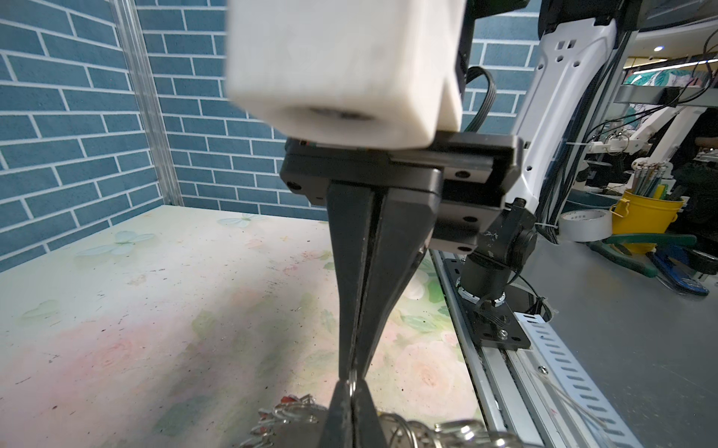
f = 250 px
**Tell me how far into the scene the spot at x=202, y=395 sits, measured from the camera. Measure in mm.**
About 251mm from the camera.

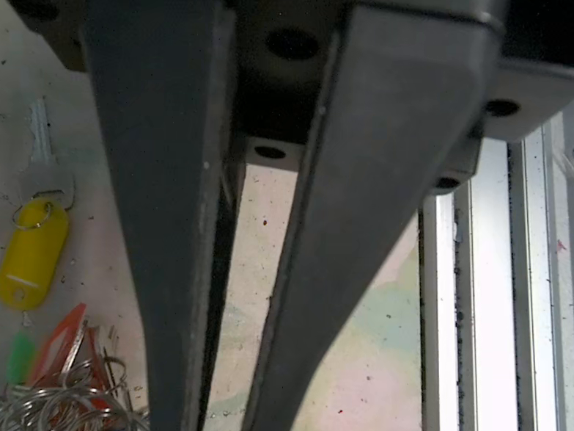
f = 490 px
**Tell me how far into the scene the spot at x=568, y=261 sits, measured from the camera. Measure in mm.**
About 271mm from the camera.

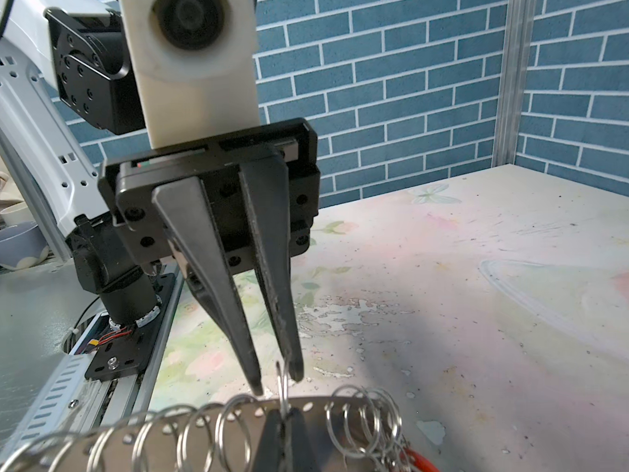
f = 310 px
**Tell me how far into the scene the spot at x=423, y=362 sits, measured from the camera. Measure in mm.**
About 312mm from the camera.

